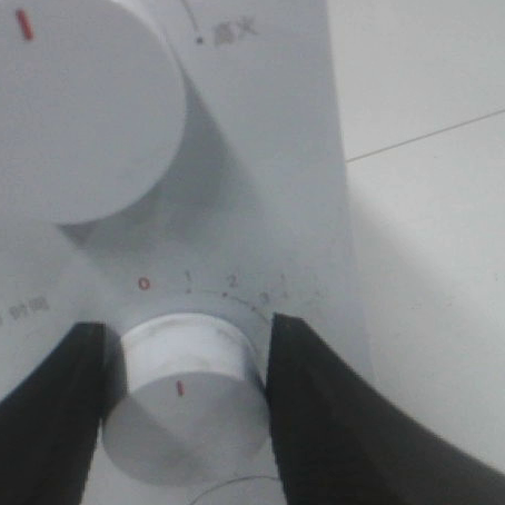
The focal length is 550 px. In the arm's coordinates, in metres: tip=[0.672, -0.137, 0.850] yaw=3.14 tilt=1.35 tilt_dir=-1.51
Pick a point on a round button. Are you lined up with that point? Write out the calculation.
Round button: pixel (59, 99)
Spot straight below the gripper: (185, 361)
Error right in the picture ≈ -0.003 m
Error up in the picture ≈ -0.007 m (as if seen from straight overhead; perspective puts the point's pixel above the landing spot)
Picture right, in the arm's axes = (cos(yaw), sin(yaw)) = (cos(3.14), sin(3.14)) = (-1.000, 0.002)
Picture up, in the arm's axes = (-sin(yaw), cos(yaw)) = (-0.002, -1.000)
Move = error right × picture right + error up × picture up = -0.003 × (-1.000, 0.002) + (-0.007) × (-0.002, -1.000) = (0.003, 0.007) m
New position = tip + move = (0.672, -0.137) + (0.003, 0.007) = (0.675, -0.130) m
Length of the move = √(0.003² + 0.007²) = 0.008 m
Lined up (within 0.02 m)? 0.008 < 0.02, so yes
